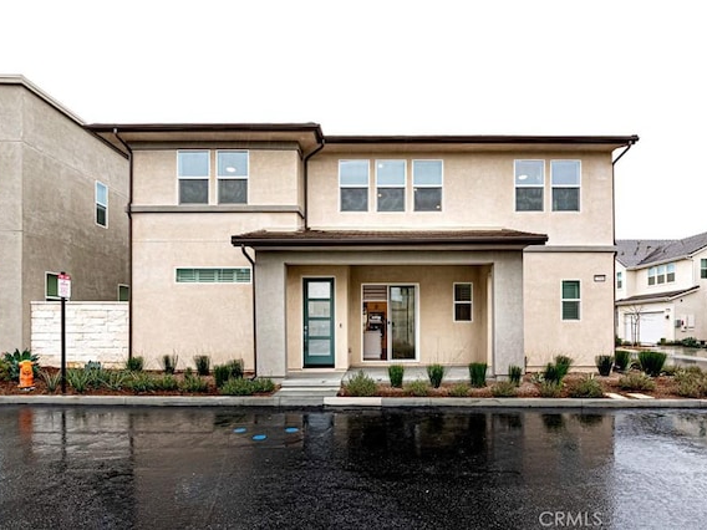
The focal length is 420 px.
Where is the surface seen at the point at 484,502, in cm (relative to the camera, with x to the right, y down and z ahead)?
(144, 260, 462)

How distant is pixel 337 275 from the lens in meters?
12.4

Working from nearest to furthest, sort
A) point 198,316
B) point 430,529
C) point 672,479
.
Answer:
point 430,529, point 672,479, point 198,316

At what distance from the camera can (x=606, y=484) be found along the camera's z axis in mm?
5059

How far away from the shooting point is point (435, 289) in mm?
13200

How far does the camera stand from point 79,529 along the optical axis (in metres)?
4.19

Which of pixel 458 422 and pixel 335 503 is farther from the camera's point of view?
pixel 458 422

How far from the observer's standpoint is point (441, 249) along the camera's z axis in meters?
11.0

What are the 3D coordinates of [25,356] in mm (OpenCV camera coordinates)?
(-8741, 2436, 11475)

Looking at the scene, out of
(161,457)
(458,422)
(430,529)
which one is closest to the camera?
(430,529)

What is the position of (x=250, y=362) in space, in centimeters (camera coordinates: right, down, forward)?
(-295, 280, 1223)

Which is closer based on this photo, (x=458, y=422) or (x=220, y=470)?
(x=220, y=470)

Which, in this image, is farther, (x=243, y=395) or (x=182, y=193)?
(x=182, y=193)

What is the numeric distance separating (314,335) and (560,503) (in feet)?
28.0

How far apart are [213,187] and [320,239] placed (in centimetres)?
413

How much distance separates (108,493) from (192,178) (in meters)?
9.43

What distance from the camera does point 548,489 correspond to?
4.92 meters

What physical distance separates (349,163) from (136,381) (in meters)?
8.37

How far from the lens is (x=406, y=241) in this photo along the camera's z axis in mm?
10786

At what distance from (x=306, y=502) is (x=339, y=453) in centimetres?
161

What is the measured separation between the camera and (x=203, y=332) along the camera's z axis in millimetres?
12257

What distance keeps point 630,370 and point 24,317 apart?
18057 millimetres

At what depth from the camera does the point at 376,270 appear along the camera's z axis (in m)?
13.3
